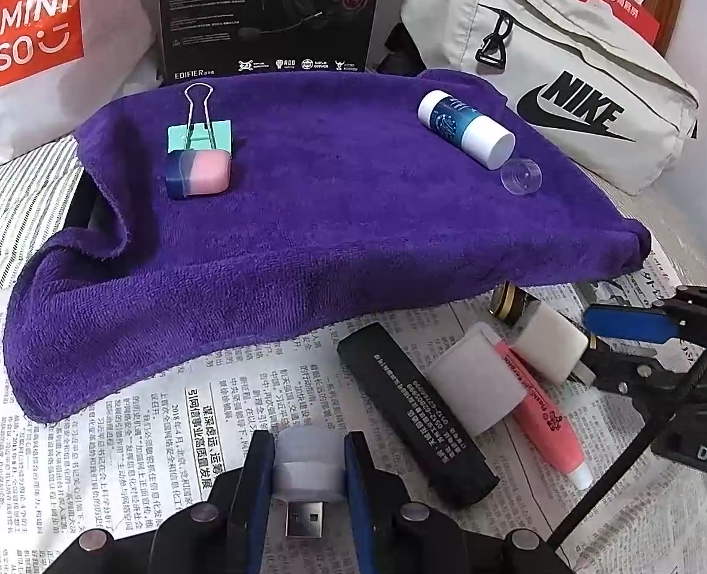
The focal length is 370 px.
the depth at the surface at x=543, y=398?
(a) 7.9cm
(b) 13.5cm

b

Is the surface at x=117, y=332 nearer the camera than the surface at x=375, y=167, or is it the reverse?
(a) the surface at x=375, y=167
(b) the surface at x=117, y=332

b

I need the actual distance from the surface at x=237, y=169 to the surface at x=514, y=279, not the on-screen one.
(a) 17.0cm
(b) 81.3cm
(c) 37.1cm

a

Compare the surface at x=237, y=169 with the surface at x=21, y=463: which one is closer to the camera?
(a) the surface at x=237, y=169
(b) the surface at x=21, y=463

b

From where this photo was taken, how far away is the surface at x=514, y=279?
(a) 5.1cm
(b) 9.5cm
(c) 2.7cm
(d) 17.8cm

d

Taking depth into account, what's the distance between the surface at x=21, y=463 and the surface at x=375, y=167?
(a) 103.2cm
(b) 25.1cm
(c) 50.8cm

b

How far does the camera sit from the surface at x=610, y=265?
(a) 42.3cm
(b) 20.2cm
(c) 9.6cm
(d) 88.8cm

b

